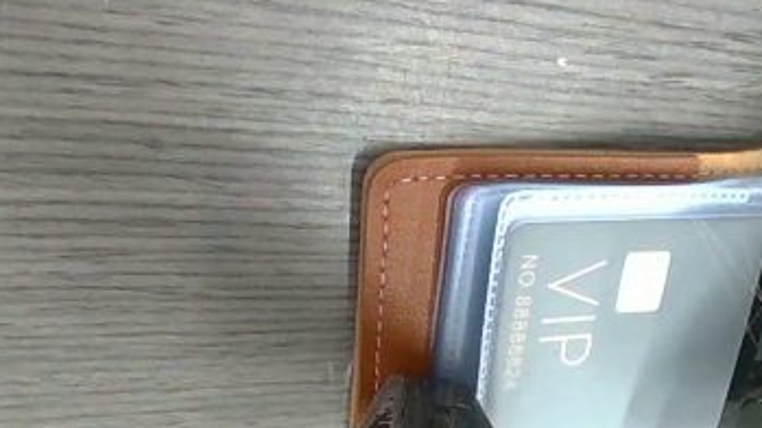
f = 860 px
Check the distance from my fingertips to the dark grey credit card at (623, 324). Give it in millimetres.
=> 37
